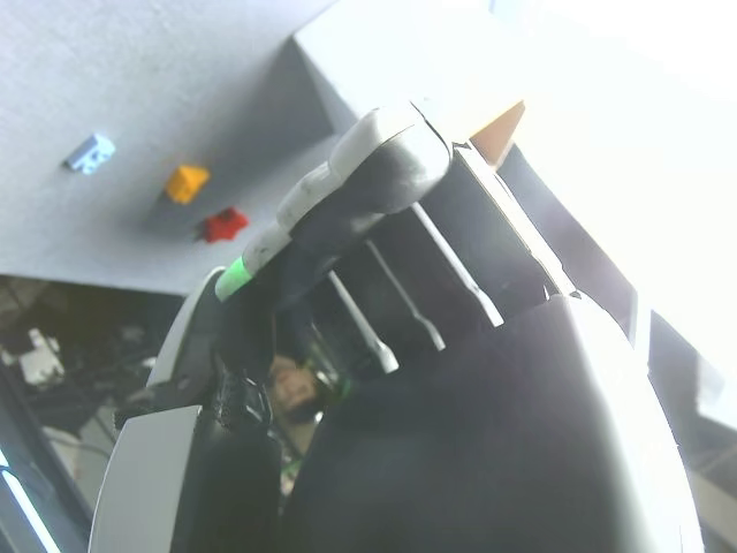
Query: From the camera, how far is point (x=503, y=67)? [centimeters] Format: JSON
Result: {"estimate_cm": 30.8}
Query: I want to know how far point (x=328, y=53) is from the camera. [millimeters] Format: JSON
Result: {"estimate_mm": 322}
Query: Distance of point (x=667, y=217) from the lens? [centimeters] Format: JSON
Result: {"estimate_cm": 50.8}
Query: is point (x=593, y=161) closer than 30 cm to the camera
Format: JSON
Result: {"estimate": false}
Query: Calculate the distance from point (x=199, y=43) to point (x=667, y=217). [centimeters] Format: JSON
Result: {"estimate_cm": 56.8}
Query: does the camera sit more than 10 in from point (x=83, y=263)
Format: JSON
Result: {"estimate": true}
